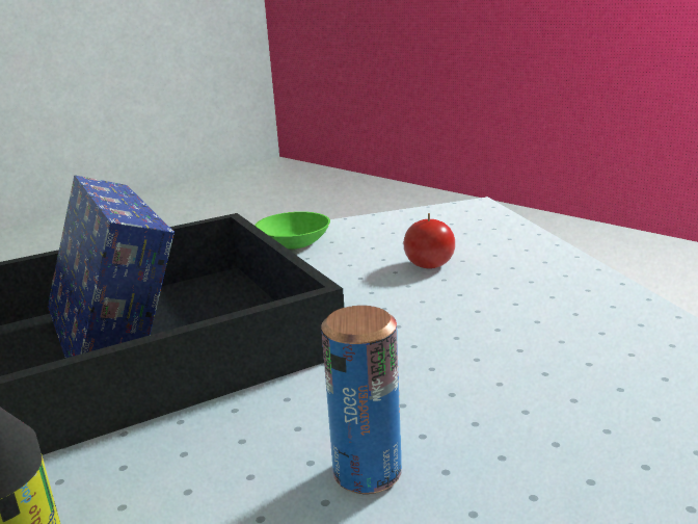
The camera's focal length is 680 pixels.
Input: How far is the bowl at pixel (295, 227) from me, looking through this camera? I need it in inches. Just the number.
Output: 41.3
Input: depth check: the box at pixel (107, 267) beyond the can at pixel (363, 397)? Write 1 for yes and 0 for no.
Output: 1
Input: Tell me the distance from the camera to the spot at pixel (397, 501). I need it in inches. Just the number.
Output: 19.7
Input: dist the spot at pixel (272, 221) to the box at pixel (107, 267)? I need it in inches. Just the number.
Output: 17.5
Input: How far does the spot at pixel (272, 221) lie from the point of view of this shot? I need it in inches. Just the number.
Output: 41.0
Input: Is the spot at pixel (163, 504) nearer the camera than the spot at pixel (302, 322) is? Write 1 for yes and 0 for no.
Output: 1
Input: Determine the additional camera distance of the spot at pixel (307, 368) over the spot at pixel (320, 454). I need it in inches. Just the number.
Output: 5.0
